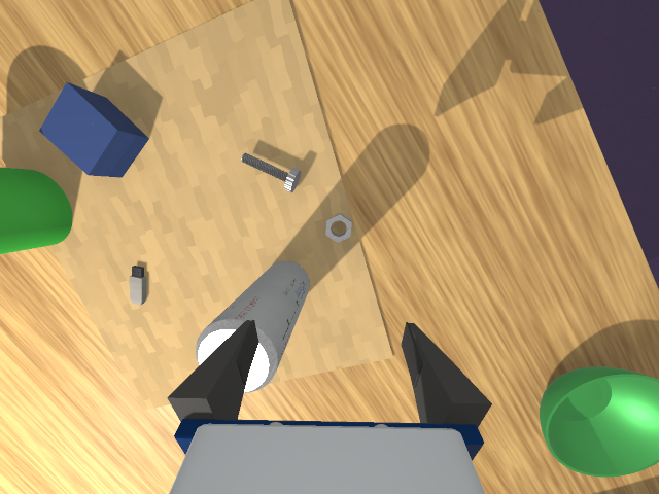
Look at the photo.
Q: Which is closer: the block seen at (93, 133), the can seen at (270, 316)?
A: the can
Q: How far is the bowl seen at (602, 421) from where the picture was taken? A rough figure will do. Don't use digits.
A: twenty-eight centimetres
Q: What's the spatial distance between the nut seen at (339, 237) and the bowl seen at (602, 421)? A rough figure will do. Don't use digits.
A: thirty-eight centimetres
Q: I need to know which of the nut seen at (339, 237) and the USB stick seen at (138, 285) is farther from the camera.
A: the USB stick
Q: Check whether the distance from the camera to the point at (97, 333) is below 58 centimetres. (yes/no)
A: yes
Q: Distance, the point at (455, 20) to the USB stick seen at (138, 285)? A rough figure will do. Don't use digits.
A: forty-three centimetres
